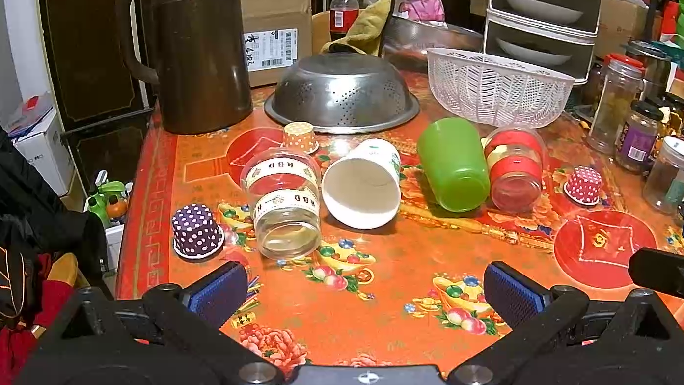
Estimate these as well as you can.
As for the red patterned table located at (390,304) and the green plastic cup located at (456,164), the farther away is the green plastic cup.
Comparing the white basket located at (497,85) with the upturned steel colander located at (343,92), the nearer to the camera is the white basket.
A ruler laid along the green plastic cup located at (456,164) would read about 100 mm.
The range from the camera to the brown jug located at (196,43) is 446 mm.
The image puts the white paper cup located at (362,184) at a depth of 318 mm.
